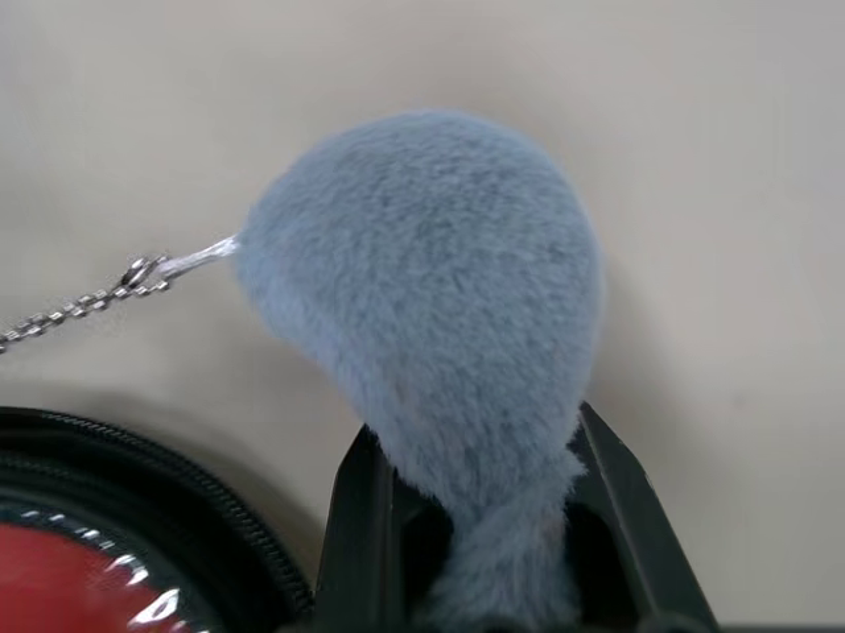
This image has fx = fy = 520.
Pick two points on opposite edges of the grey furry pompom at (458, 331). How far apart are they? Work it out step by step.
Real span ≈ 6.3 cm
Endpoints: (347, 131), (564, 522)
Span in the image = √((564 − 347)² + (522 − 131)²) = 447 px
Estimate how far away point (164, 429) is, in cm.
13.1
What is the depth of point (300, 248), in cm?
7.0
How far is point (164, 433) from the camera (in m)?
0.131
